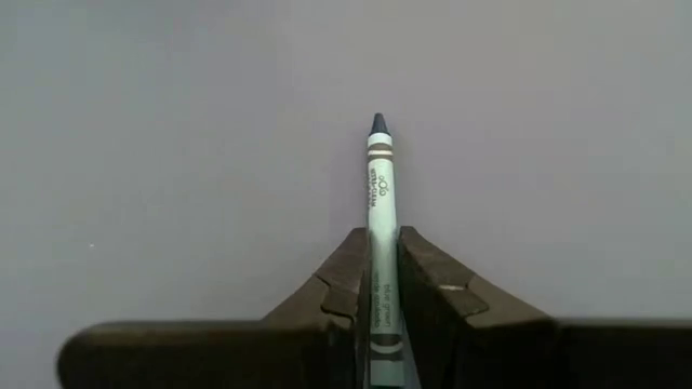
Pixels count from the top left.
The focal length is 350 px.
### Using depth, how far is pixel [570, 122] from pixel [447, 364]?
The direct distance between pixel [570, 122] and pixel [447, 364] works out to 89 mm.

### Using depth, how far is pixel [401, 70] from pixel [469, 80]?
The direct distance between pixel [401, 70] and pixel [469, 80] works out to 23 mm.

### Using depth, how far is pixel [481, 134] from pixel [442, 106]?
The direct distance between pixel [481, 134] and pixel [442, 106] works out to 15 mm.

